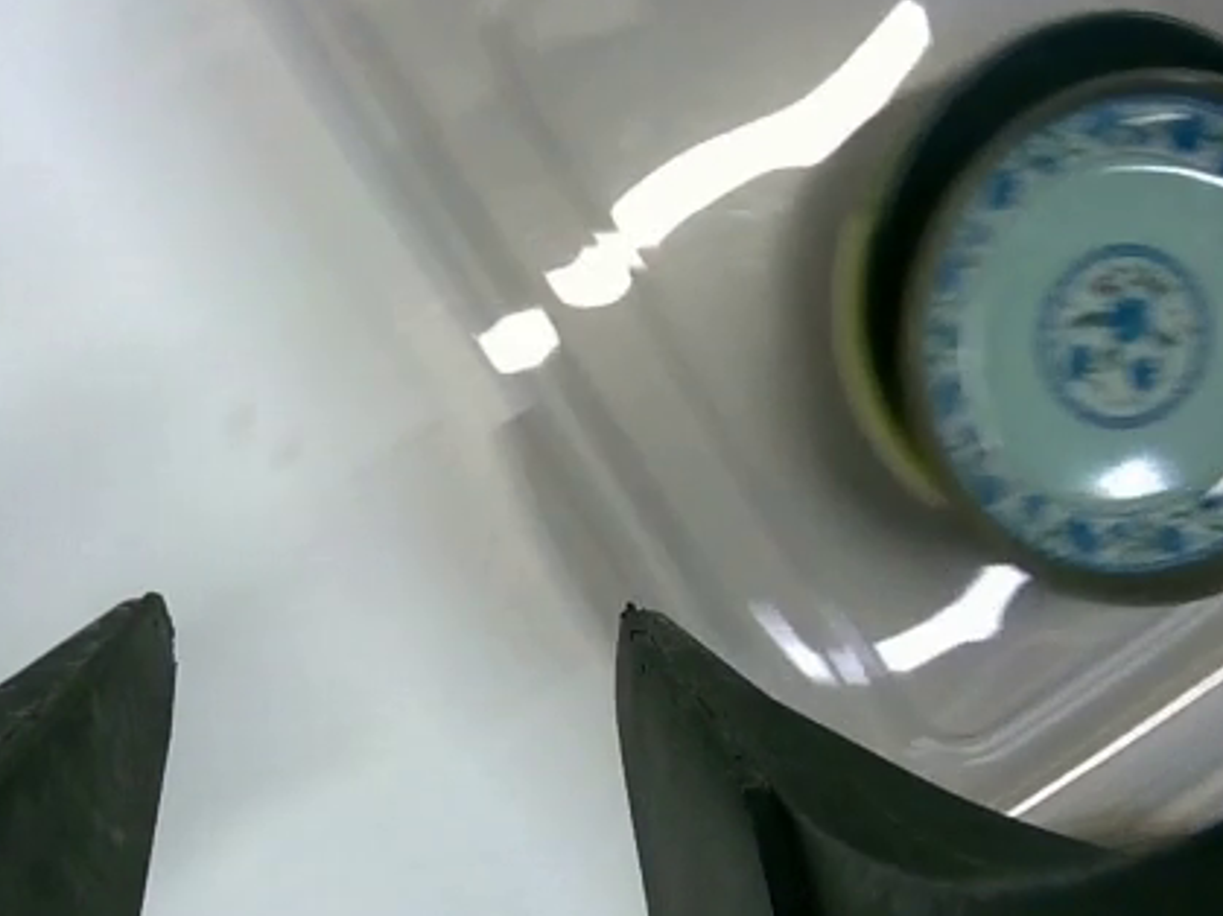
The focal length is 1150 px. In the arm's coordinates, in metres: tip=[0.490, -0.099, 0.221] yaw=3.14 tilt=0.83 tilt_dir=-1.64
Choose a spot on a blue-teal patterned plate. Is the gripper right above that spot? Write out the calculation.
Blue-teal patterned plate: at (1133, 342)
Where the gripper would land: (382, 522)
Gap right in the image: about 0.214 m
Gap up in the image: about 0.051 m
Image right, in the arm's axes = (cos(yaw), sin(yaw)) = (cos(3.14), sin(3.14)) = (-1.000, 0.002)
Image up, in the arm's axes = (-sin(yaw), cos(yaw)) = (-0.002, -1.000)
Move = gap right * image right + gap up * image up = 0.214 * (-1.000, 0.002) + 0.051 * (-0.002, -1.000) = (-0.214, -0.051) m
Goal = tip + move = (0.490, -0.099) + (-0.214, -0.051) = (0.276, -0.150) m
Length of the move = sqrt((-0.214)^2 + (-0.051)^2) = 0.220 m
Lined up (within 0.02 m)? 0.220 >= 0.02, so no
